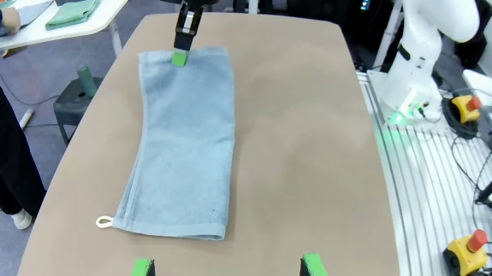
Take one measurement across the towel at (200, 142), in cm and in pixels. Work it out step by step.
True size ≈ 17.2 cm
Edges: (141, 137), (234, 145)
Size in the image = √((234 − 141)² + (145 − 137)²) = 93 px
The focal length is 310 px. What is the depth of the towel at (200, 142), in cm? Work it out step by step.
Depth = focal length × true size / size in the image = 310 × 17.2 / 93 = 57.3 cm
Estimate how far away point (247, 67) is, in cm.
67.9
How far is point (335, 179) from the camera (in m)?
0.506
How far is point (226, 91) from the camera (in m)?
0.539
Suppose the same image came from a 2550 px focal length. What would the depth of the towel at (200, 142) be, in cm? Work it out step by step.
Depth = focal length × true size / size in the image = 2550 × 17.2 / 93 = 471.6 cm
